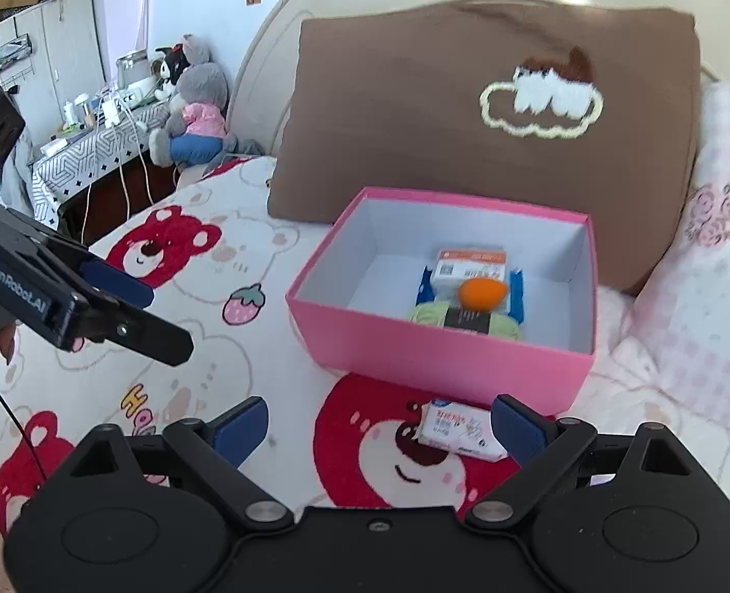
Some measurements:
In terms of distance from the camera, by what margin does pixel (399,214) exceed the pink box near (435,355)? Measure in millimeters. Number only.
153
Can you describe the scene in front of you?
I'm looking at a bed with a white blanket printed with red bears, and an open pink box with a few small items in it sits on top. A big brown cushion leans against the headboard behind the box, and a small white packet lies in front of it. In the background there are plush toys and a cluttered table, and part of another black robotic gripper shows at the left.
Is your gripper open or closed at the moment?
It's open.
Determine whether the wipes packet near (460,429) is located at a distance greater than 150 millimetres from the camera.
yes
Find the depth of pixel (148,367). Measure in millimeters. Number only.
434
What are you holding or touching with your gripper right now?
My gripper isn't holding anything.
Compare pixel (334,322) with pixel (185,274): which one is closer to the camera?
pixel (334,322)
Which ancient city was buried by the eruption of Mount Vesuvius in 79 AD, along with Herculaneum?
Pompeii
